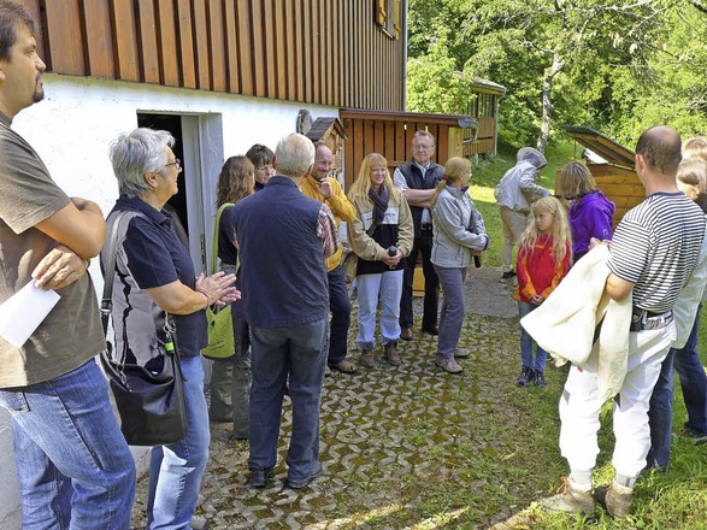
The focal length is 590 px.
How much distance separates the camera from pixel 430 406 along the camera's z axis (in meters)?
4.62

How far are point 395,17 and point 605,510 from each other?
1011cm

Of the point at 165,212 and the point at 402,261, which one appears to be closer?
the point at 165,212

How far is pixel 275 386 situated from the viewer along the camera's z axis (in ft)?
11.3

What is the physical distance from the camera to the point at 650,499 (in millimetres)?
3431

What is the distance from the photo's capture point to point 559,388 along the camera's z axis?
16.3 ft

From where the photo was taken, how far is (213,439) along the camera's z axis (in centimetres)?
402

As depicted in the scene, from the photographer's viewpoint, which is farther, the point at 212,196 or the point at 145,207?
the point at 212,196

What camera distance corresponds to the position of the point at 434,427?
4291 mm

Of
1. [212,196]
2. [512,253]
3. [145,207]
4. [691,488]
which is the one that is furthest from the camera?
[512,253]

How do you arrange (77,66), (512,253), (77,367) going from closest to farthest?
(77,367) → (77,66) → (512,253)

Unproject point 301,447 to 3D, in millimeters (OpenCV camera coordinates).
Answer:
(-307, 1079, 3469)

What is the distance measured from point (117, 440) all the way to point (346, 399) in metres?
2.86

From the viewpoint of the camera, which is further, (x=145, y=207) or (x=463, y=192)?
(x=463, y=192)

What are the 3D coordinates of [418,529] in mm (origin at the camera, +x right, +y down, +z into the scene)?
(351, 1428, 3184)

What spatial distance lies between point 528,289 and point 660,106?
64.5 ft

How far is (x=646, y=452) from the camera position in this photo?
127 inches

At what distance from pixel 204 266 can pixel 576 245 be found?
124 inches

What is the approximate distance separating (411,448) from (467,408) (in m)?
0.80

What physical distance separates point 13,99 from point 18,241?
0.44 m

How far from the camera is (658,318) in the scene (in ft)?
10.2

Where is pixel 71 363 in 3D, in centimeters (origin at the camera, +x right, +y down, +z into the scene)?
(-89, 31, 185)

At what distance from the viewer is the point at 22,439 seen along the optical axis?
2.14 m
